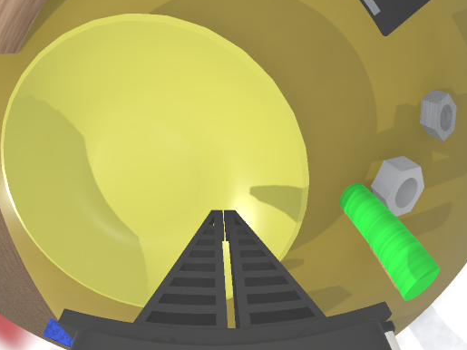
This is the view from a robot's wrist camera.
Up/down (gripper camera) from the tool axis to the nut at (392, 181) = Up
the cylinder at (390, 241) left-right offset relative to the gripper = Right 9 cm
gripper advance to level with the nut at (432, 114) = 1 cm
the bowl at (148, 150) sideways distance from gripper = Left 4 cm
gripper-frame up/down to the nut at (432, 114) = Up 7 cm
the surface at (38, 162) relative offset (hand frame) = Left 11 cm, up 3 cm, forward 1 cm
